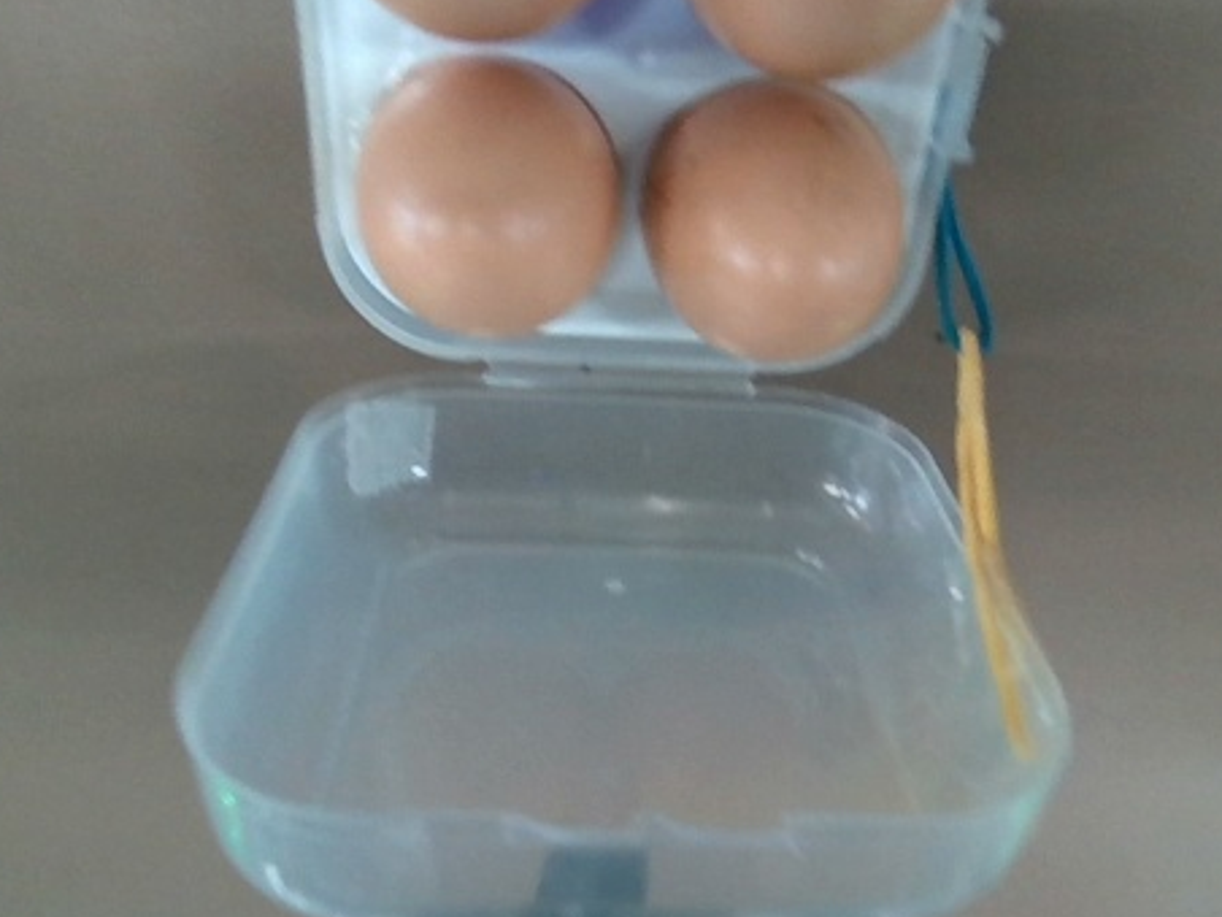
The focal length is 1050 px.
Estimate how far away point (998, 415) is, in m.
0.237
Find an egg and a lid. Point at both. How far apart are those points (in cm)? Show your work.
Egg: pixel (493, 193), depth ~ 15.2 cm
Lid: pixel (617, 669), depth ~ 20.7 cm
Offset across the image ~ 7.9 cm
Depth offset = 20.7 - 15.2 = 5.5 cm
Total distance = sqrt(offset across the image**2 + depth offset**2) = sqrt(7.9**2 + 5.5**2) = 9.6 cm
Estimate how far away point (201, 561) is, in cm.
24.8
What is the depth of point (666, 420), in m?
0.205
